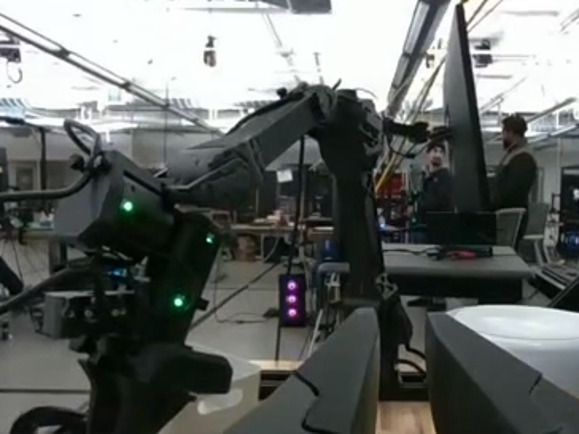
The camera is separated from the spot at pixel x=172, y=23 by 4.5 metres.
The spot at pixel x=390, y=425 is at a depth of 0.5 metres.
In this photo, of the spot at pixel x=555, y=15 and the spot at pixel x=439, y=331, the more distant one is the spot at pixel x=555, y=15.
